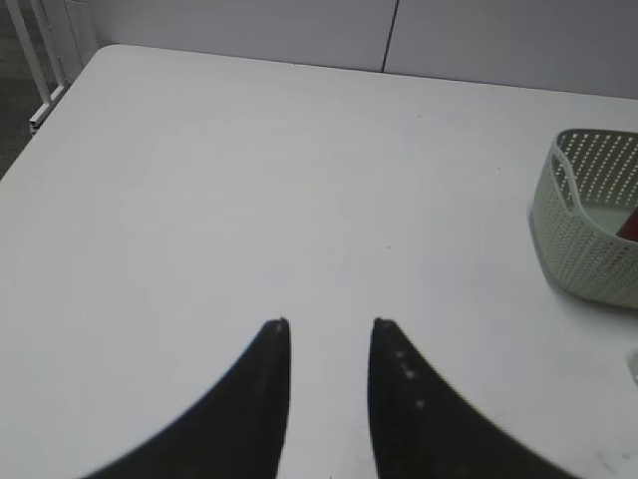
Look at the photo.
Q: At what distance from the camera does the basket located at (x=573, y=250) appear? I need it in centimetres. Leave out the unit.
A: 36.7
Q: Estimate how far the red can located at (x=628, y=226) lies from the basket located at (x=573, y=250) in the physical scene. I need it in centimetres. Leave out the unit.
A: 6.6
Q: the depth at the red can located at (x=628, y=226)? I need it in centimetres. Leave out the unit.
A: 39.5
